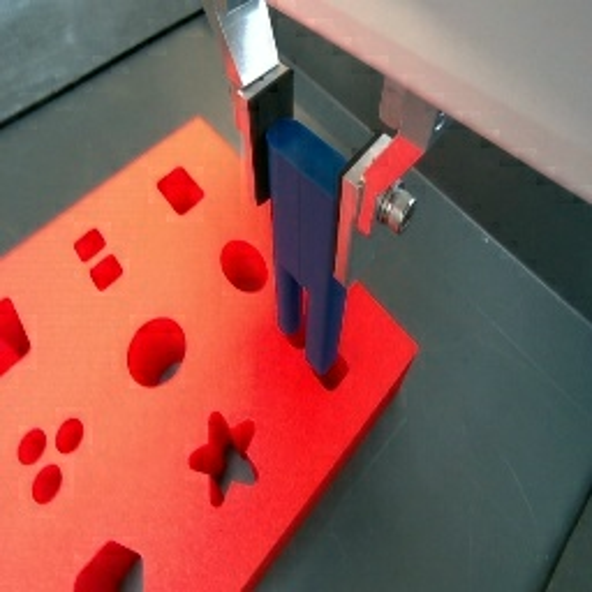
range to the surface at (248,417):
8.0 inches
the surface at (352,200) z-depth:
4.2 inches
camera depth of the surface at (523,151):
2.6 inches
